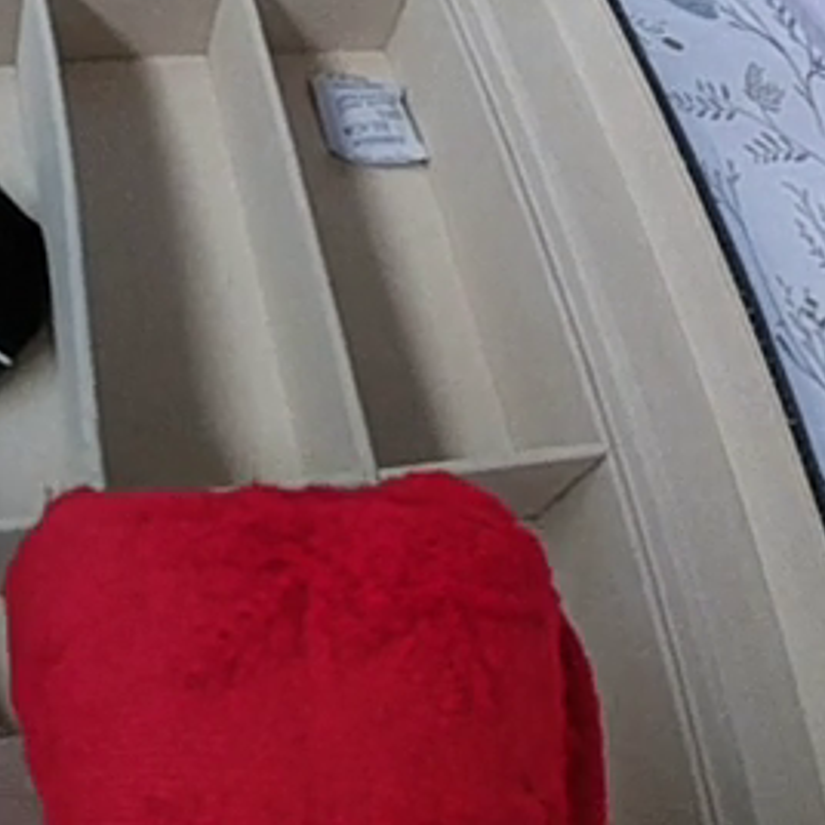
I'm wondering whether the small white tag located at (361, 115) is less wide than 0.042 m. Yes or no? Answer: yes
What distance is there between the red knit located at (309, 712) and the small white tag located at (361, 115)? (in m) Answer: ~0.270 m
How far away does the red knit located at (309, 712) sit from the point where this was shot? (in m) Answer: ~0.073 m
